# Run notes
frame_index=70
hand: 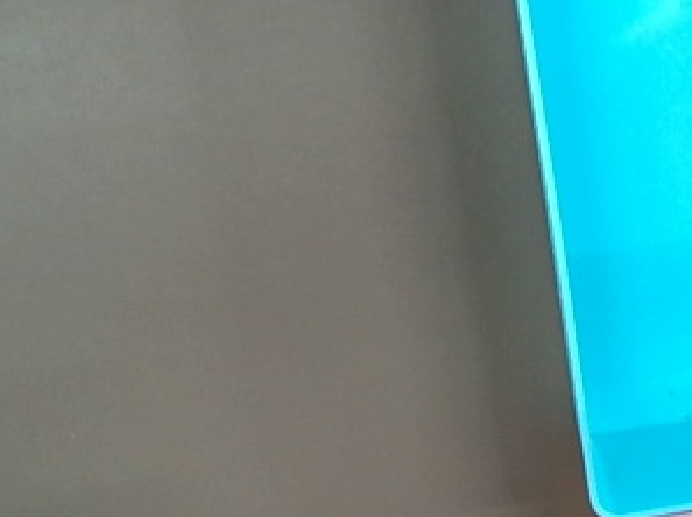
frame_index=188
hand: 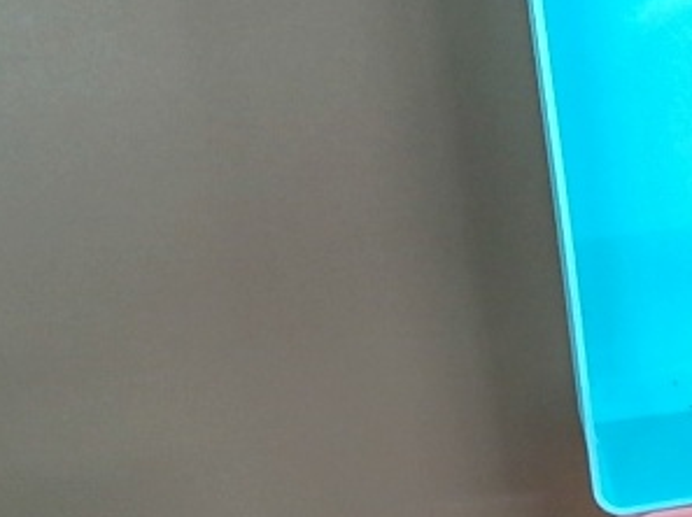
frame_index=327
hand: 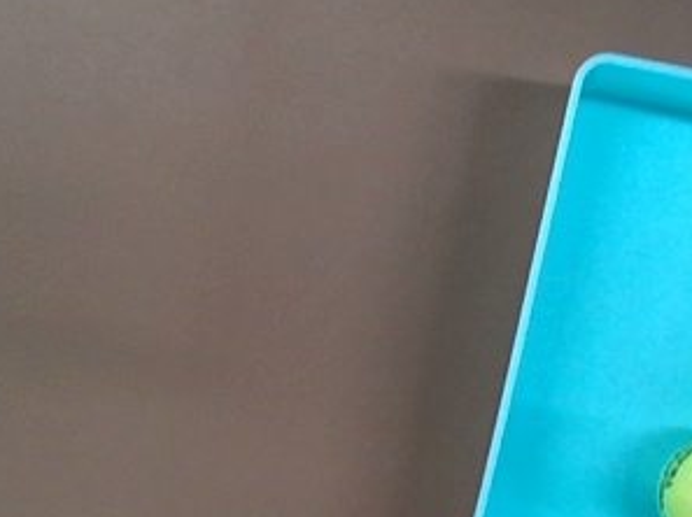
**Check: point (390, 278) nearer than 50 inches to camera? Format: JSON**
{"value": true}

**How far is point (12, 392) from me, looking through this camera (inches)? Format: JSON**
{"value_in": 22.5}

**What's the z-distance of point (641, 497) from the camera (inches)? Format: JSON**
{"value_in": 20.8}

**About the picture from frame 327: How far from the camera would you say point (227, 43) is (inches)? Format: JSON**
{"value_in": 20.6}

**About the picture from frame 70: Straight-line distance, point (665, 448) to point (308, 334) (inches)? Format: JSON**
{"value_in": 8.7}

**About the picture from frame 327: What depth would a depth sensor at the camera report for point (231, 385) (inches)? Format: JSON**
{"value_in": 21.7}

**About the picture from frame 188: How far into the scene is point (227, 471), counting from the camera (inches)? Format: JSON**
{"value_in": 21.9}

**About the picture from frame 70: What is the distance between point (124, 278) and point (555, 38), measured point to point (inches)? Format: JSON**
{"value_in": 11.4}

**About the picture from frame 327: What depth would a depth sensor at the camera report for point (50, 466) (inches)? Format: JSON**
{"value_in": 22.6}

